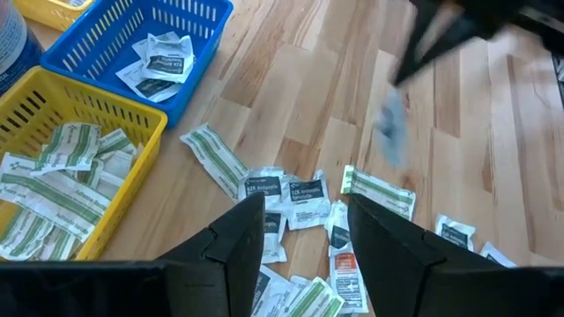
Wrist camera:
To align with the gripper, the yellow bin at 48,100 must be shifted in the image frame to the right.
Given the green-and-white strip packet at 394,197 and the blue bin at 91,52, the object more distant from the gripper's fingertips is the blue bin.
For the yellow bin at 48,100 versus the blue bin at 91,52 in the camera frame, the vertical direction is down.
